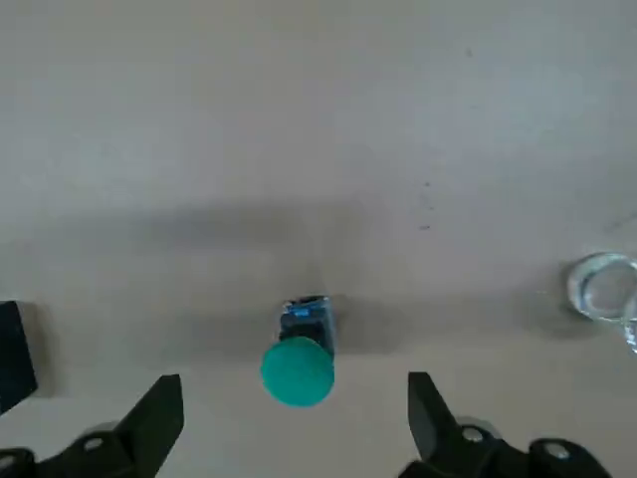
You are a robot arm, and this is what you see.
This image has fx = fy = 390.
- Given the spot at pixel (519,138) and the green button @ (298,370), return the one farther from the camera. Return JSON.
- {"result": "spot at pixel (519,138)"}
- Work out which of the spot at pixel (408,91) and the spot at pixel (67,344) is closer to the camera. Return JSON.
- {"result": "spot at pixel (408,91)"}
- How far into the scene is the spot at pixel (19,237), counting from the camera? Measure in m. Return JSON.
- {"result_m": 0.282}
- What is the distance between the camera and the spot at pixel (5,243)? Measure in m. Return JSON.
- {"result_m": 0.284}
